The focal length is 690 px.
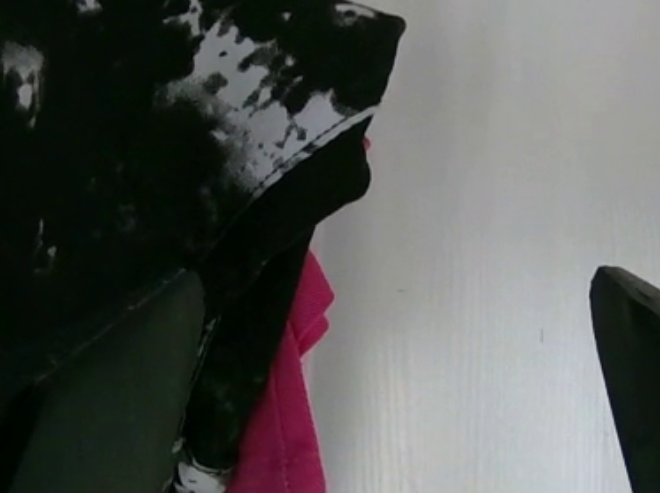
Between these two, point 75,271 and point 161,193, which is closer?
point 161,193

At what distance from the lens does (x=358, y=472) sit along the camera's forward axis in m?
0.395

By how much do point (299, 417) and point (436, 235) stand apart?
157 mm

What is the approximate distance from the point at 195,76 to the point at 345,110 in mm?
56

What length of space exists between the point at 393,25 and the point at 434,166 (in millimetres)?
170

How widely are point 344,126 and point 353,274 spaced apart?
0.607ft

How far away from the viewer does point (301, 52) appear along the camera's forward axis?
228 millimetres

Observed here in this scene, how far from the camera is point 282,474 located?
10.95 inches

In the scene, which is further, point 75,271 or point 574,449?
point 574,449

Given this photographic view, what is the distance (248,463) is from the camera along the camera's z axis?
0.293 m

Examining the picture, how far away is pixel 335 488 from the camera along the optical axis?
39.5 cm

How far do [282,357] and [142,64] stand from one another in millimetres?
123

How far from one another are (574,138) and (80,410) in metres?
0.356

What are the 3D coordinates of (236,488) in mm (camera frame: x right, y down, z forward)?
(-38, 100, 298)

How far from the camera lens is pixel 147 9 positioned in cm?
24.2

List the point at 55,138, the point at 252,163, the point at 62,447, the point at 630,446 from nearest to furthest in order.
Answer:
the point at 62,447, the point at 630,446, the point at 252,163, the point at 55,138

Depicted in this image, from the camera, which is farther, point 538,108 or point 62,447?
point 538,108

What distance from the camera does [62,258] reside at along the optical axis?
0.916 feet

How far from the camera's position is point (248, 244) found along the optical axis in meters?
0.243

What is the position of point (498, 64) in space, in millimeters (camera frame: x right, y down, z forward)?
(99, -108, 397)

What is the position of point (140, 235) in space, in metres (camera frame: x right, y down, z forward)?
(-0.069, -0.004, 0.262)

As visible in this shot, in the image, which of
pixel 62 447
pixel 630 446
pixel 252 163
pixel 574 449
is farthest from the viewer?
pixel 574 449

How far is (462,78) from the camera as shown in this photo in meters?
0.397
